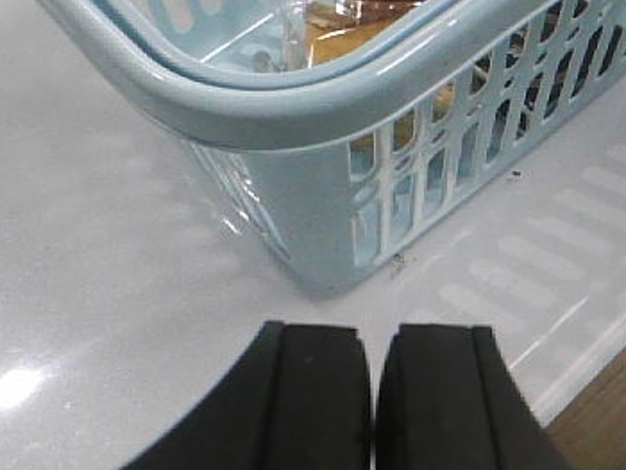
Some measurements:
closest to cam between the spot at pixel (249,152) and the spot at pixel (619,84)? The spot at pixel (249,152).
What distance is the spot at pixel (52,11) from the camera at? Approximately 0.28 metres.
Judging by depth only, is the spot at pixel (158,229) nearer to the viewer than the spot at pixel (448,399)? Nope.
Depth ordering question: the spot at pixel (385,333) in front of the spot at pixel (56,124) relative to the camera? Yep.
